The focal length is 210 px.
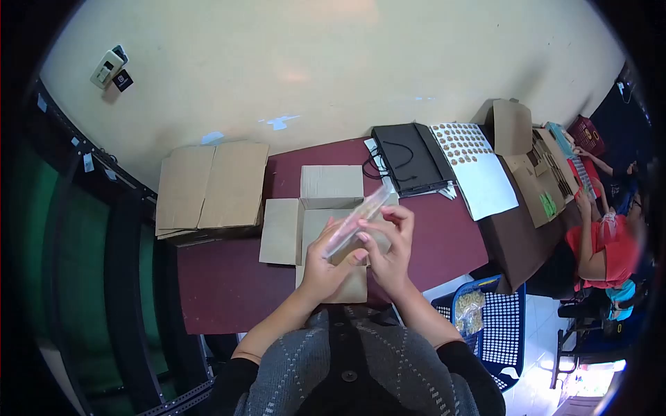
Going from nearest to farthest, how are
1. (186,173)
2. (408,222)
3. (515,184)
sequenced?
(408,222) → (186,173) → (515,184)

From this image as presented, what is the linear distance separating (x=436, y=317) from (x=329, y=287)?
8.30 inches

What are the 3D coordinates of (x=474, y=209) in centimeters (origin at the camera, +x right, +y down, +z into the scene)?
(54.5, -0.8, 71.1)

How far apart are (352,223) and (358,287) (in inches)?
11.46

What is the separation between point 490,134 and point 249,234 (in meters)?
1.229

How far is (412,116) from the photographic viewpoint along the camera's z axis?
0.817 metres

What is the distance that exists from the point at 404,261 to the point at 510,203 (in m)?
0.799

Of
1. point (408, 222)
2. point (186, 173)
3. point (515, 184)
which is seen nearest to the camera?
point (408, 222)

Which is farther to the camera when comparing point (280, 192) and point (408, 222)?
point (280, 192)

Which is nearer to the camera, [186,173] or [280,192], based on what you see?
[186,173]

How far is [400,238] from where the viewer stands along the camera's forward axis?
0.281m

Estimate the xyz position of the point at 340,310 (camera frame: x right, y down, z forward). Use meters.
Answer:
(0.010, 0.243, 0.479)

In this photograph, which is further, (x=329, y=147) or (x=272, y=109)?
(x=329, y=147)

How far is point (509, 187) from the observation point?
2.440ft

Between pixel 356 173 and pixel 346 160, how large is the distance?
170 millimetres

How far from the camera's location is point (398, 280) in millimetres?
303

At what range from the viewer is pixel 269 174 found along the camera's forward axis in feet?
2.675

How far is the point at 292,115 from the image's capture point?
68.9 centimetres

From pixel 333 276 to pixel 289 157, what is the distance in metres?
0.623

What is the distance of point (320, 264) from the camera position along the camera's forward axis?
290 mm

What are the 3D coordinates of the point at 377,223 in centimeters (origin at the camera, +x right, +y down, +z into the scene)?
(5.6, 1.6, 28.5)

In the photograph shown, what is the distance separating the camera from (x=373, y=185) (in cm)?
78.5

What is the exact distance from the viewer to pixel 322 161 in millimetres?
792
